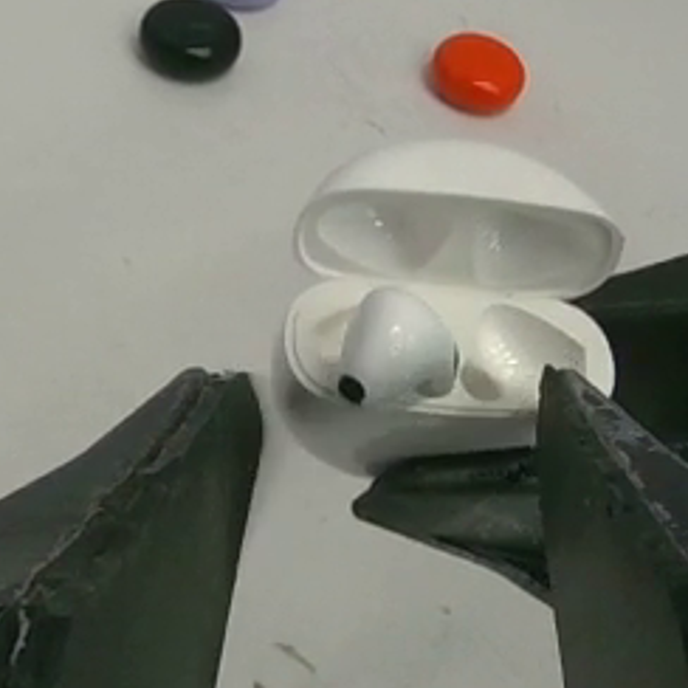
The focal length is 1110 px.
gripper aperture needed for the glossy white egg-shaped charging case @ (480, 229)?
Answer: 4 cm
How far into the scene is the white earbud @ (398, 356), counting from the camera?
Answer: 15 cm
